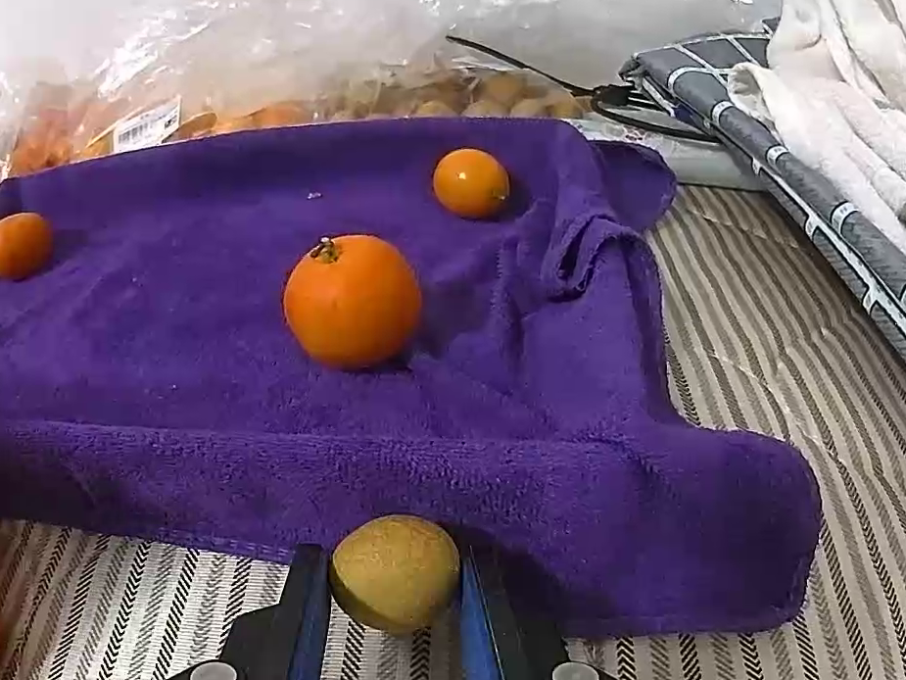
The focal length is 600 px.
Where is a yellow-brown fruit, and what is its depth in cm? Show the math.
Location: (395, 573)
Edge pixels: (330, 575), (459, 575)
Size in the image = 459 - 330 = 129 px
Actual size ~ 2.4 cm
Distance = focal length * actual size / size in the image = 600 * 2.4 / 129 = 11.2 cm
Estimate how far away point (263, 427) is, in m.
0.178
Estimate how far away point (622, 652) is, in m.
0.122
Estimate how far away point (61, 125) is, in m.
0.363
